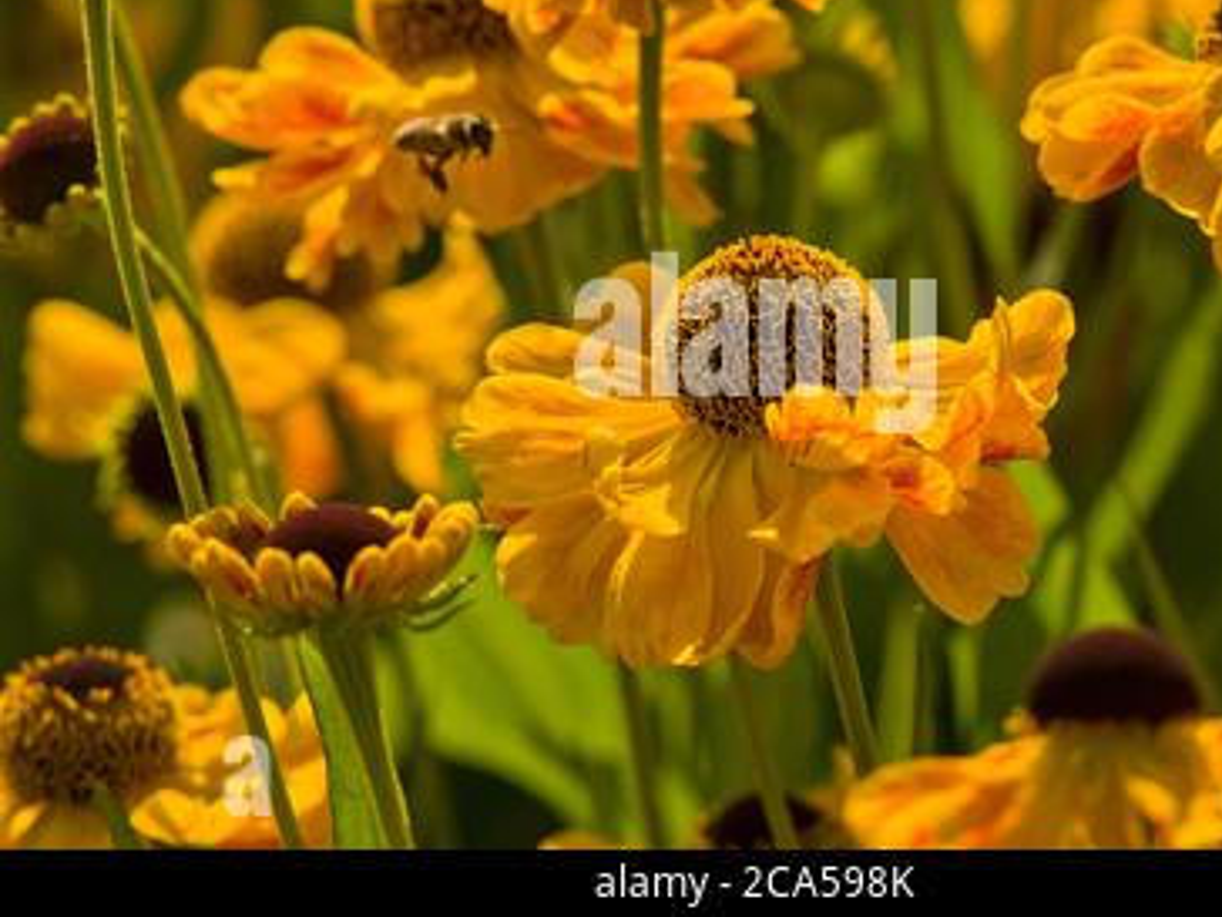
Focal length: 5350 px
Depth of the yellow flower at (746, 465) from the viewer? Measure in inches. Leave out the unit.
20.0
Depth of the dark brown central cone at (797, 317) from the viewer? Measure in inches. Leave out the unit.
19.9
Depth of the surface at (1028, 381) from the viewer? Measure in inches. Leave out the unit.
19.3
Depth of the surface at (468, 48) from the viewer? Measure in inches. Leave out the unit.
25.6
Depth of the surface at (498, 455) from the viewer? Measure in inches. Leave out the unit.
19.7
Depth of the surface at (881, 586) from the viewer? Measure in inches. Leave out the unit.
27.3
